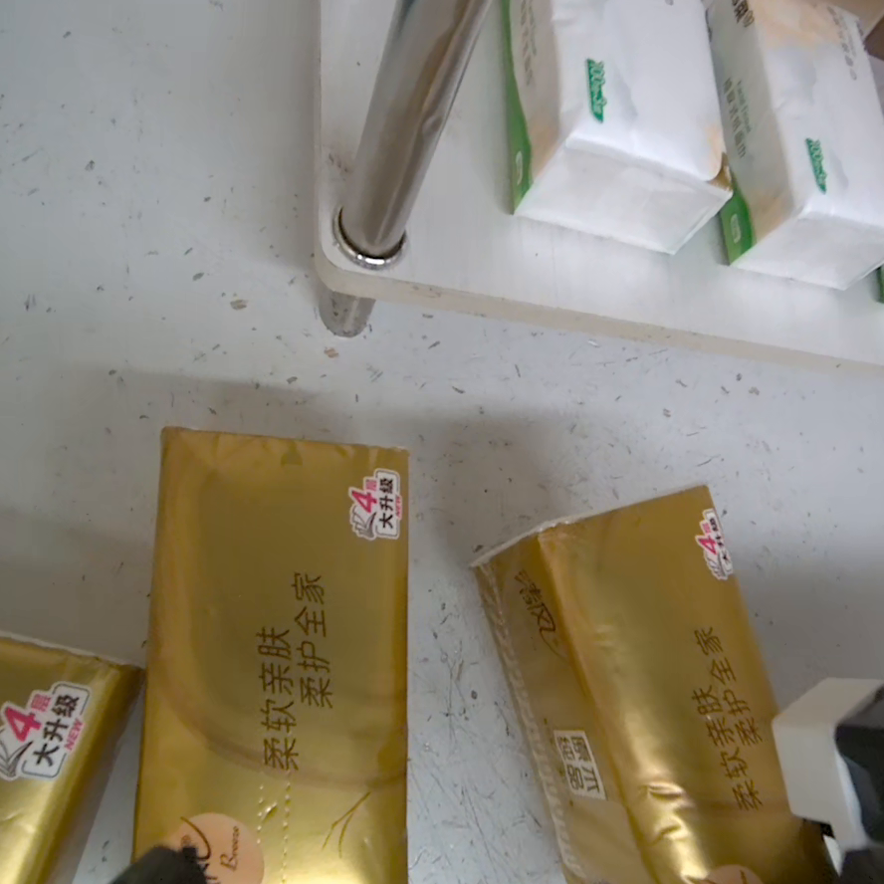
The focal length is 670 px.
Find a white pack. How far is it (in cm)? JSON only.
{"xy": [615, 138], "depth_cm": 26.6}
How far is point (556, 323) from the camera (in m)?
0.315
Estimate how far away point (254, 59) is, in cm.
34.2
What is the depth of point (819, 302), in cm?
38.2
